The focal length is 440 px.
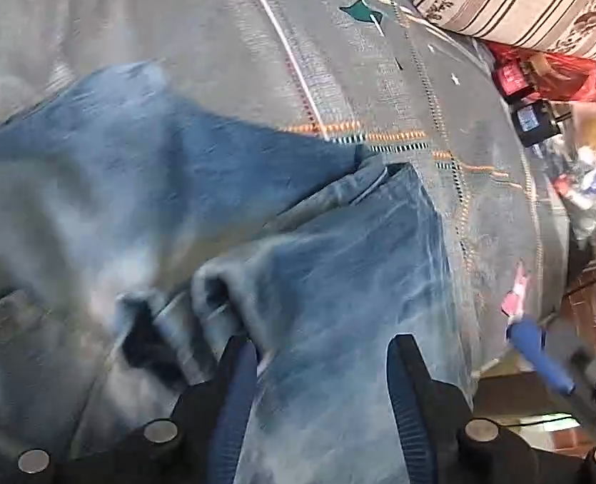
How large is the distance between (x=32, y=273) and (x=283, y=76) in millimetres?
200

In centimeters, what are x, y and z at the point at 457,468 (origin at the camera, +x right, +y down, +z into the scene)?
(3.0, 4.4, 7.2)

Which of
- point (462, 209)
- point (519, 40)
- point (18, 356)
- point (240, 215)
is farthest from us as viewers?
point (519, 40)

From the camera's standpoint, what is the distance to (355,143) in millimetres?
293

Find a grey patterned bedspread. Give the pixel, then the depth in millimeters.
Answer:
(172, 2), 232 millimeters

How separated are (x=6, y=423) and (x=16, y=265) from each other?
55 millimetres

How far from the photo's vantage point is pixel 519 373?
0.51m

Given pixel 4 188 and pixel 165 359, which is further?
pixel 165 359

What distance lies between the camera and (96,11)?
197 millimetres

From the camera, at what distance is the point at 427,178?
33.9 centimetres

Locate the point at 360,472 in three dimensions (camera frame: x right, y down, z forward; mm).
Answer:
(29, 114, 193)

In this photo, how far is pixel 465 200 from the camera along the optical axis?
0.38 meters

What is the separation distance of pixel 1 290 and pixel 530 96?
2.165ft

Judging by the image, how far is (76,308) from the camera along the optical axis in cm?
14.3

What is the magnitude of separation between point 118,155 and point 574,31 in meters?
0.62

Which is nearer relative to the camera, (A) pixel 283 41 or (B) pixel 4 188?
(B) pixel 4 188

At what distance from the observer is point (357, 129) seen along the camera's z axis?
29.9 cm

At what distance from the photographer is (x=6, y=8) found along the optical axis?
0.16 m
